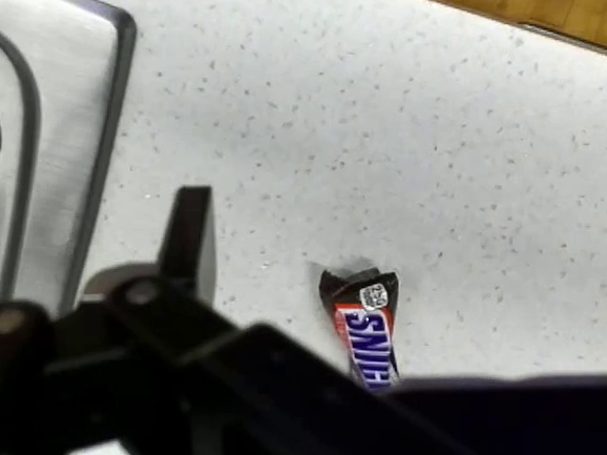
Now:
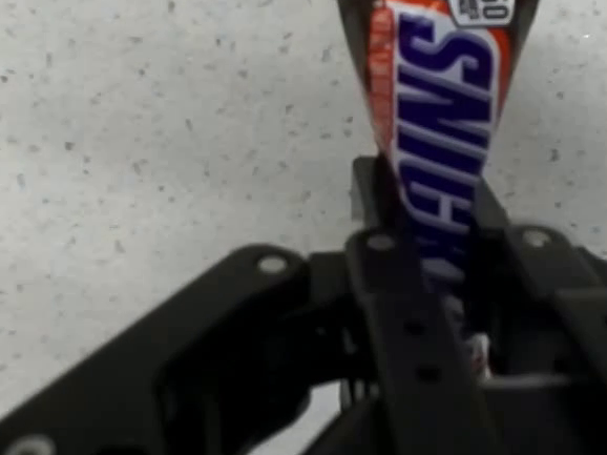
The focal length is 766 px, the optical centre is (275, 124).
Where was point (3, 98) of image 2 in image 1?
hidden
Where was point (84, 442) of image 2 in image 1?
on the gripper
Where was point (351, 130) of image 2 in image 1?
hidden
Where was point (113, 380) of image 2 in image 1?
on the gripper
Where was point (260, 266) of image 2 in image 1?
on the gripper
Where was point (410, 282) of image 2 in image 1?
on the gripper
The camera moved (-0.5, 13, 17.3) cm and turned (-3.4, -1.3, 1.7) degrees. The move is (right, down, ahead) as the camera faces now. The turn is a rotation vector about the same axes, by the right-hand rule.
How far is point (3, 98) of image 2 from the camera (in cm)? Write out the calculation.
In image 1: hidden, so can't triangulate
Depth ≈ 22.9 cm
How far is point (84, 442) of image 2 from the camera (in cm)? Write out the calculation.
In image 1: it moves with the camera, so can't triangulate
Depth ≈ 8.3 cm
